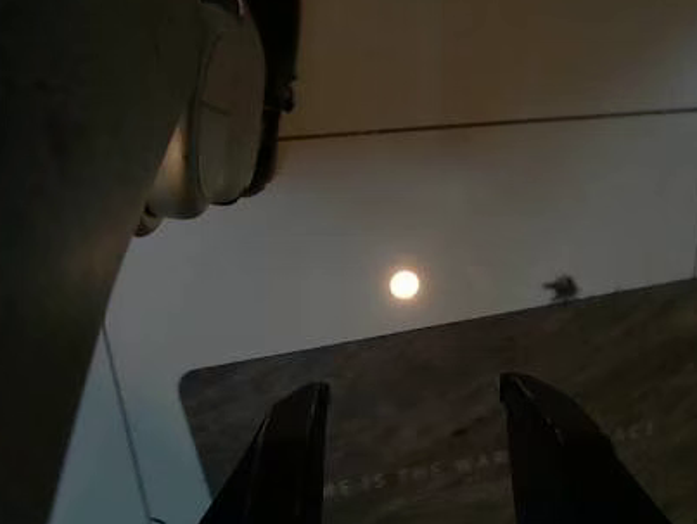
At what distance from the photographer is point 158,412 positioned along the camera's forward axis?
709mm

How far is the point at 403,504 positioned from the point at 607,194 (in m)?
0.40

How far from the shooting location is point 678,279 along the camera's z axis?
27.25 inches

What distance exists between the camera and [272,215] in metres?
0.64

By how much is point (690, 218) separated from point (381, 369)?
33.7 cm

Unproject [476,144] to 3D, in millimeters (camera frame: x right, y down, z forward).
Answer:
(116, -106, 632)

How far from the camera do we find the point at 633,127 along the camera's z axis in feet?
2.08

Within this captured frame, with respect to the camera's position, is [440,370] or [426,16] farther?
[440,370]

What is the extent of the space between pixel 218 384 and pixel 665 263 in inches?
18.24

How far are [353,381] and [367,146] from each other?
241mm

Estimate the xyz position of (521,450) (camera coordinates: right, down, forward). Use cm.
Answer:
(2.5, 2.7, 9.8)

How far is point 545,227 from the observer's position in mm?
665

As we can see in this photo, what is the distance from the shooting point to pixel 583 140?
0.64 meters

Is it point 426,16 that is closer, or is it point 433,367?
point 426,16

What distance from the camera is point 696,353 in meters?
0.72

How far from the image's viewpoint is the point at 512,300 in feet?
2.26

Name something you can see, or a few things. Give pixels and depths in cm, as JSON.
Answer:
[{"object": "floor mat", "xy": [448, 448], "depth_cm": 74.6}]
